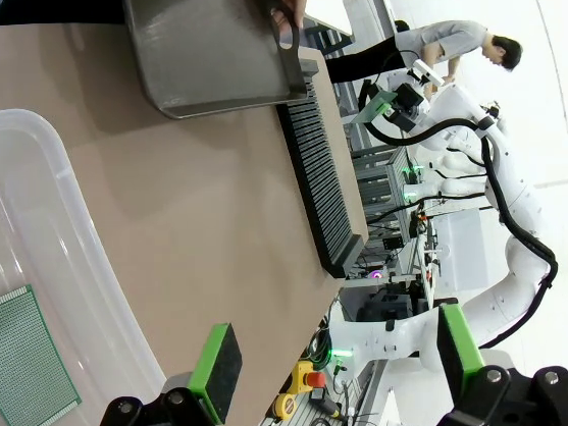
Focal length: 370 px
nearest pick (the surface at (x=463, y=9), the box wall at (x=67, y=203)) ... the box wall at (x=67, y=203)
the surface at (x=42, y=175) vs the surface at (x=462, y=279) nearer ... the surface at (x=42, y=175)
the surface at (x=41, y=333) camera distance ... 0.9 ft
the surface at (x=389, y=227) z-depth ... 9.0 ft
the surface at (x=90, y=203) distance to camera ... 1.1 ft
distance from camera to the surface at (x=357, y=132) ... 12.5 ft
